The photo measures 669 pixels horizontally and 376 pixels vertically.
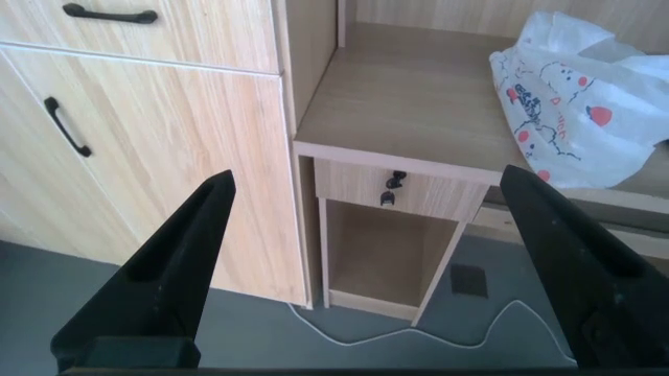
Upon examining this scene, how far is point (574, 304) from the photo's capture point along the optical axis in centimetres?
8.9

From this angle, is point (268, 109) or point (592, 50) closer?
point (268, 109)

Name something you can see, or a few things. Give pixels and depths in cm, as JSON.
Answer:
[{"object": "bag", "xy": [585, 94], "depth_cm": 41.9}]

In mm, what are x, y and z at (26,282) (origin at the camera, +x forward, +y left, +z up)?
(1074, 962, -250)

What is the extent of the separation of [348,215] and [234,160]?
0.558 meters

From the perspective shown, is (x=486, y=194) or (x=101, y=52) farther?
(x=486, y=194)

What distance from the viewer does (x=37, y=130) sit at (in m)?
0.624

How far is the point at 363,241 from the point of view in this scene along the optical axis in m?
1.048

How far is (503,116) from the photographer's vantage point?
0.571 meters

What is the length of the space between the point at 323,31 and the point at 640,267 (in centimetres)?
59.4

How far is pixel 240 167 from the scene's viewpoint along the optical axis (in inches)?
23.26

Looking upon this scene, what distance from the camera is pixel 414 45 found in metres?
0.714

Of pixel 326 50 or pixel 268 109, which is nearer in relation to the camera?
pixel 268 109

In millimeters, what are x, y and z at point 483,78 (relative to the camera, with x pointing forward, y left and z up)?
(640, -280, 230)

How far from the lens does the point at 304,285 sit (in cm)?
88.4

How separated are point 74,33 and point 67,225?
64.2 centimetres

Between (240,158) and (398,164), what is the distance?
0.853ft

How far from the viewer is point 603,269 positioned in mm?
81
